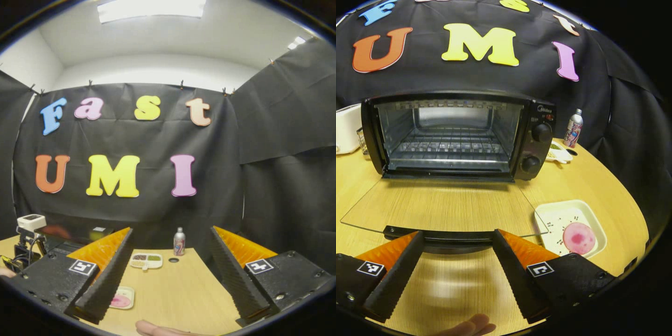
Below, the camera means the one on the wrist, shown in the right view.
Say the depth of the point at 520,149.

It's about 26.4 cm away.

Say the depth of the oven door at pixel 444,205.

It's about 22.9 cm away.

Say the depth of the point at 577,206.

It's about 28.7 cm away.

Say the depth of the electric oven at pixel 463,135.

It's about 39.4 cm away.

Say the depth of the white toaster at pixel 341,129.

It's about 20.4 cm away.

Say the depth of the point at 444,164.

It's about 27.3 cm away.

